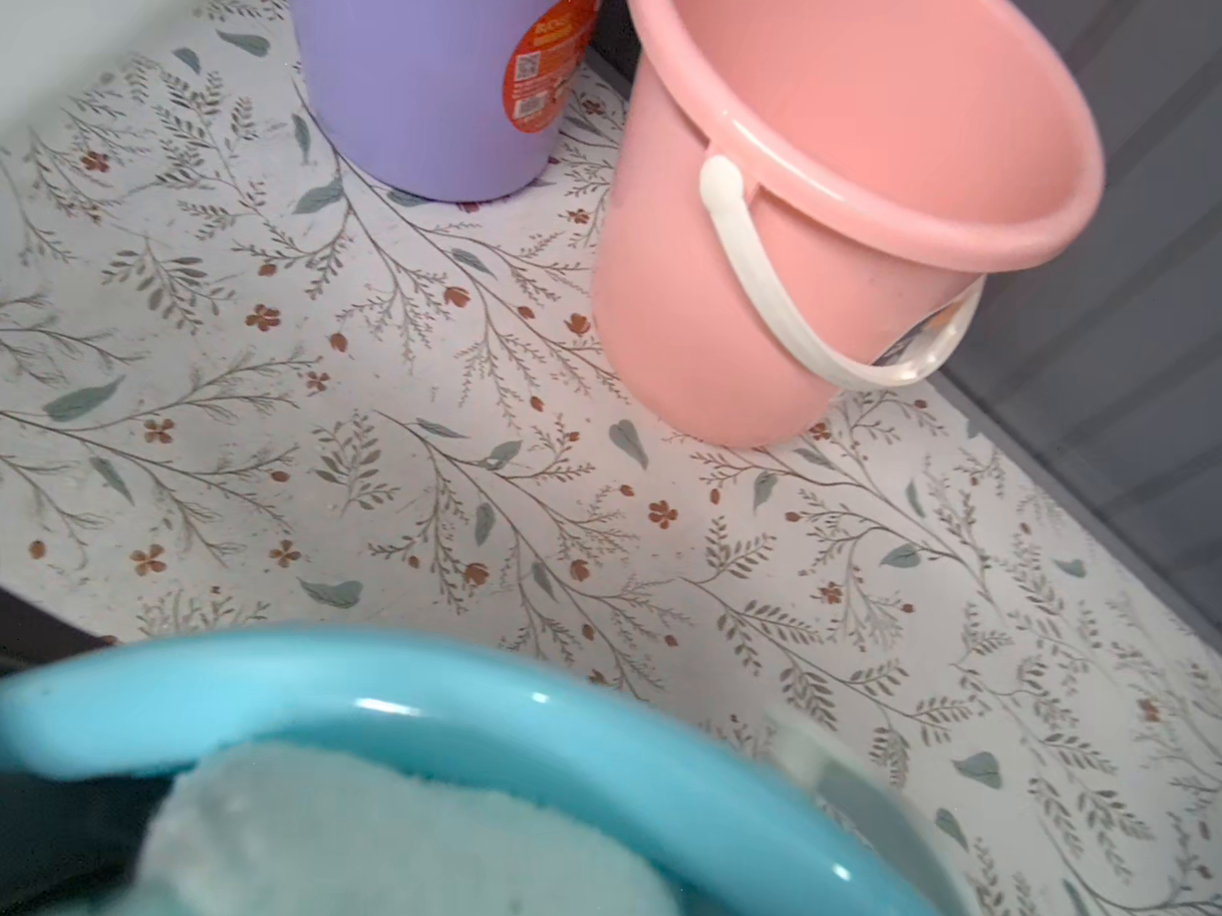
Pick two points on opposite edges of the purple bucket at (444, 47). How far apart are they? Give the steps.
Physical span: about 15.1 cm
Edge pixels: (305, 79), (570, 79)
Apparent span = 570 - 305 = 265 px
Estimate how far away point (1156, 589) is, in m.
0.479
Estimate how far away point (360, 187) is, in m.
0.414
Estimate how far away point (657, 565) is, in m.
0.368
